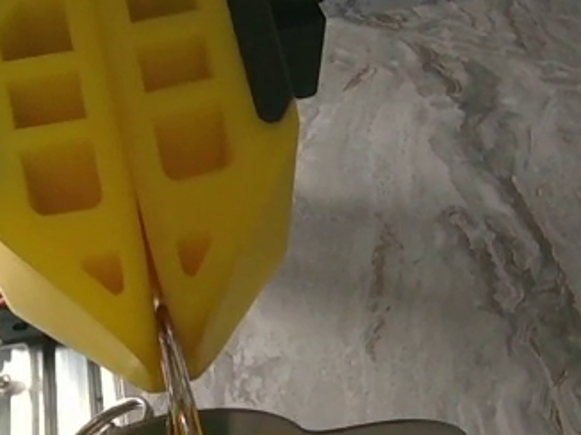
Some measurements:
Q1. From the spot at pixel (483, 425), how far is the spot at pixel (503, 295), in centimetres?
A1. 10.6 centimetres

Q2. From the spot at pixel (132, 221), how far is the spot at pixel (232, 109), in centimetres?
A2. 2.2 centimetres

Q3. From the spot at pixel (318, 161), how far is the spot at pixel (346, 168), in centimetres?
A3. 2.5 centimetres

